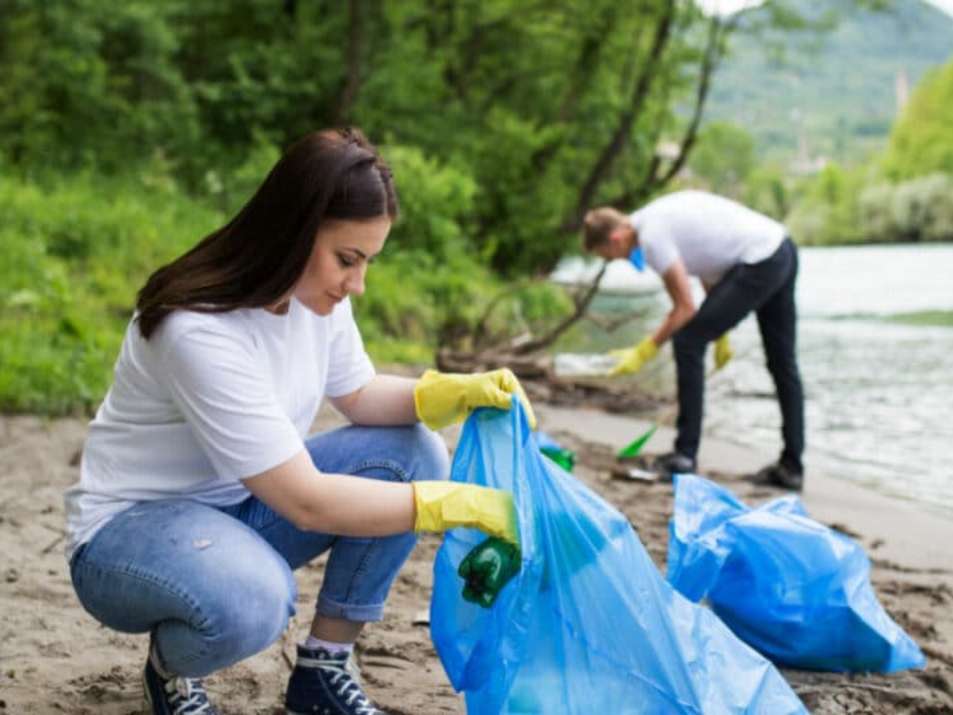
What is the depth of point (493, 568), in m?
1.660
